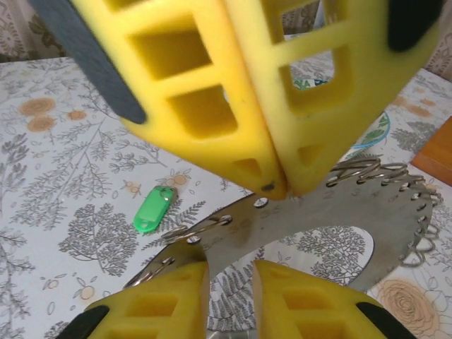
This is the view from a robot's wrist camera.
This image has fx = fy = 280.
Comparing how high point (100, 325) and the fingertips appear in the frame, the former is lower.
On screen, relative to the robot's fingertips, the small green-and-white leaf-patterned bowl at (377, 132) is higher.
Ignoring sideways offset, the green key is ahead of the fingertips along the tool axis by 5.1 inches.
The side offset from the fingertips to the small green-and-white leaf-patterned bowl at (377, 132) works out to 5.8 inches right.
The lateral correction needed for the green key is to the left.
